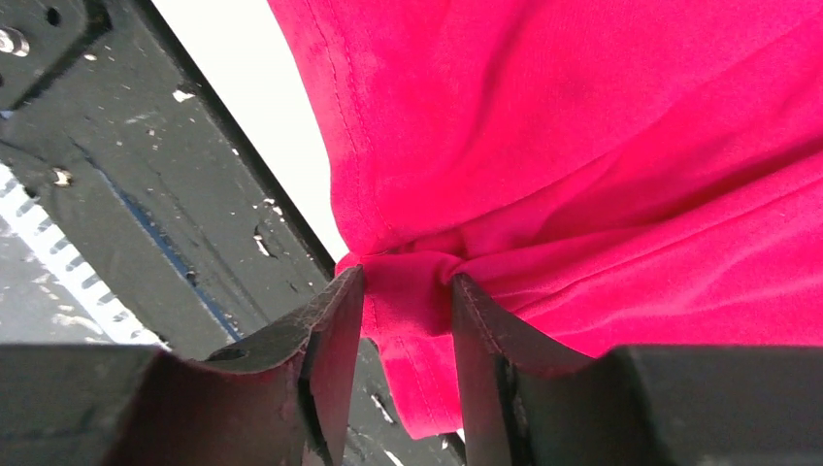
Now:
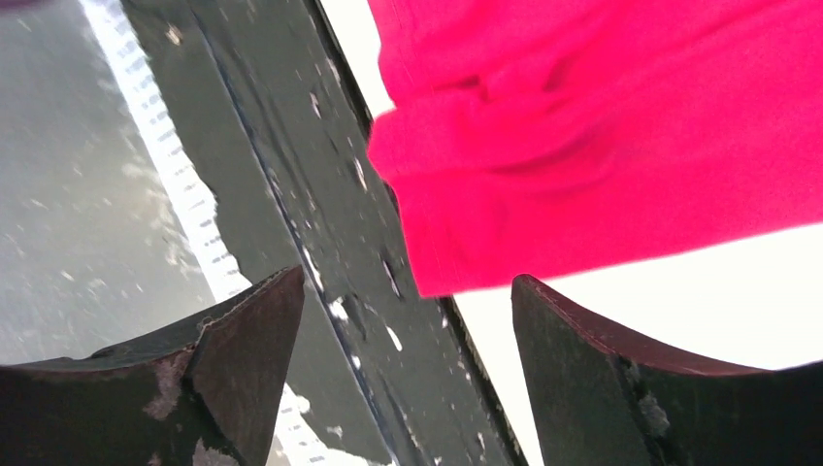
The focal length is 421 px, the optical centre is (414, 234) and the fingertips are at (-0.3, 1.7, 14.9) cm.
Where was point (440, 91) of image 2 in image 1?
[411, 249]
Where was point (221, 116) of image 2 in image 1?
[152, 263]
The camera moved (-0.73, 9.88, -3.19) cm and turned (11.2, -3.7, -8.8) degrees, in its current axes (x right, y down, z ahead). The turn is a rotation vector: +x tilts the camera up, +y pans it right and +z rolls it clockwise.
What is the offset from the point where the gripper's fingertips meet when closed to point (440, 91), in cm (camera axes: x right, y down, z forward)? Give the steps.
Same point in image 1: (411, 249)
Lens distortion: small
With the camera's turn undone = (411, 249) rotated by (-11.2, 3.7, 8.8) degrees = (430, 334)
Disparity in y = 334 - 91 = 243 px
Pixels from centre = 334 - 234 = 100 px
Depth = (focal length * move down - pixels from centre * move ahead) / disparity = (421 * 9.88 - 100 * (-3.19)) / 243 = (4159.48 - (-319)) / 243 = 4478.48 / 243 = 18.4 cm
Right of the camera = (x - centre x) * depth / focal length = (440 - 414) * 18.4 / 421 = 1.1 cm
Down from the camera = (y - centre y) * depth / focal length = (91 - 234) * 18.4 / 421 = -6.2 cm
From the fingertips = (right, down, depth) - fingertips = (1.1, -6.2, 18.4) - (-0.3, 1.7, 14.9) = (1.4, -7.9, 3.5) cm
Would closing now pinch that exact spot? no
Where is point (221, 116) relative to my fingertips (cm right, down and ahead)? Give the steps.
Same point in image 1: (152, 263)
Lens distortion: small
With the camera's turn undone = (152, 263) rotated by (-11.2, 3.7, 8.8) degrees = (175, 306)
Disparity in y = 306 - 116 = 190 px
Pixels from centre = 306 - 234 = 72 px
Depth = (focal length * move down - pixels from centre * move ahead) / disparity = (421 * 9.88 - 72 * (-3.19)) / 190 = (4159.48 - (-229.68)) / 190 = 4389.16 / 190 = 23.1 cm
Right of the camera = (x - centre x) * depth / focal length = (221 - 414) * 23.1 / 421 = -10.6 cm
Down from the camera = (y - centre y) * depth / focal length = (116 - 234) * 23.1 / 421 = -6.5 cm
From the fingertips = (right, down, depth) - fingertips = (-10.6, -6.5, 23.1) - (-0.3, 1.7, 14.9) = (-10.3, -8.2, 8.2) cm
Would closing now pinch that exact spot? no
